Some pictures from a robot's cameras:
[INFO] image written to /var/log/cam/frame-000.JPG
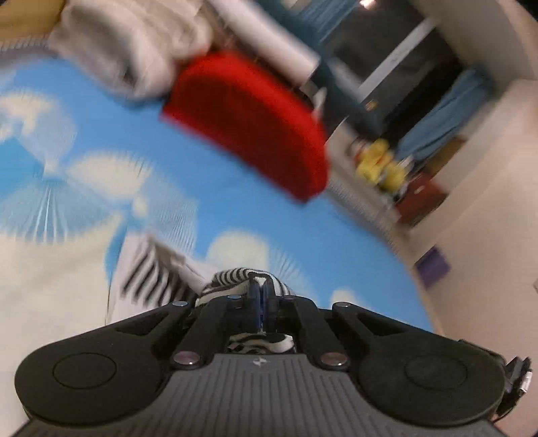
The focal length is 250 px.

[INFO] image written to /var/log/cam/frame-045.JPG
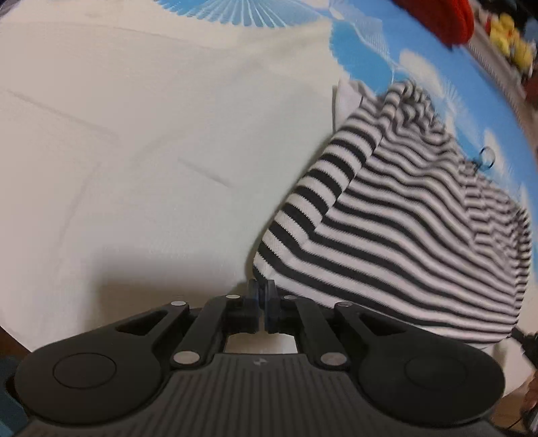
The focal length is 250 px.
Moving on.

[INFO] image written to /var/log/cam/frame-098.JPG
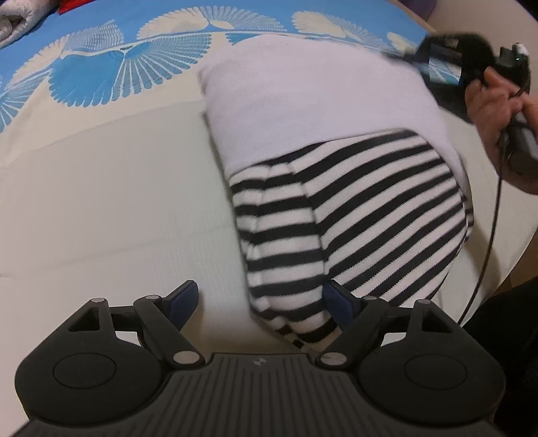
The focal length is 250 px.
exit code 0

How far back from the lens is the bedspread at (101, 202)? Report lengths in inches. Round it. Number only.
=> 8
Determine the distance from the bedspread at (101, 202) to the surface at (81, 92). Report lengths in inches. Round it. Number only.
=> 8
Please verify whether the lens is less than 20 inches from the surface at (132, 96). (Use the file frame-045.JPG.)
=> Yes
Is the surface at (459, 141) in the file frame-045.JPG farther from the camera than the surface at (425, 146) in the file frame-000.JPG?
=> No
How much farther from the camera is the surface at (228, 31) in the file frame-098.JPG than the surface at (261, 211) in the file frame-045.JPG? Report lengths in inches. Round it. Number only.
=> 5
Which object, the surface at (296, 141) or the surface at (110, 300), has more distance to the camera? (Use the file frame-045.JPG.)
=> surface at (296, 141)
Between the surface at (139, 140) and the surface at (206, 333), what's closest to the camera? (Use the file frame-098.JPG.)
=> surface at (206, 333)
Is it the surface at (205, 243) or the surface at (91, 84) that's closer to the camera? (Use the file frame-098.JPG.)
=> surface at (205, 243)
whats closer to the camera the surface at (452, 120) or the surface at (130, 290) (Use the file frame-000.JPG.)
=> surface at (130, 290)
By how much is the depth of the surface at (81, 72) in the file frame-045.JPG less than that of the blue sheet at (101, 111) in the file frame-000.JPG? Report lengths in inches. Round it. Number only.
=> 12
